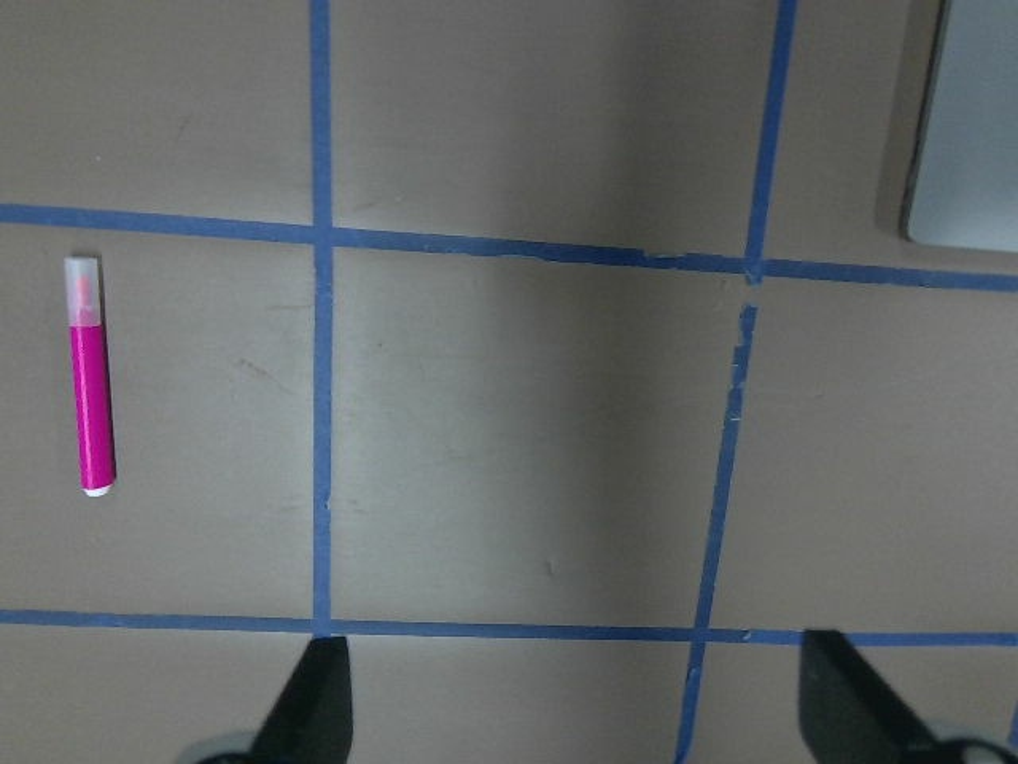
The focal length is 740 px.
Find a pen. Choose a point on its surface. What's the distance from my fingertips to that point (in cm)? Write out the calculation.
Where the fingertips would meet: pixel (570, 649), depth ≈ 16.0 cm
Pen: pixel (80, 269), depth ≈ 38.9 cm
Forward = object depth − fingertip depth = 38.9 − 16.0 = 22.9 cm
Right of the fingertips ≈ -24.1 cm
Down from the fingertips ≈ -11.8 cm
Total distance = √(forward² + right² + down²) = √(22.9² + (-24.1)² + (-11.8)²) = 35.3 cm
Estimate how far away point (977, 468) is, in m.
0.467
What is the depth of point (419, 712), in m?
0.485
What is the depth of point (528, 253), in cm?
41.0
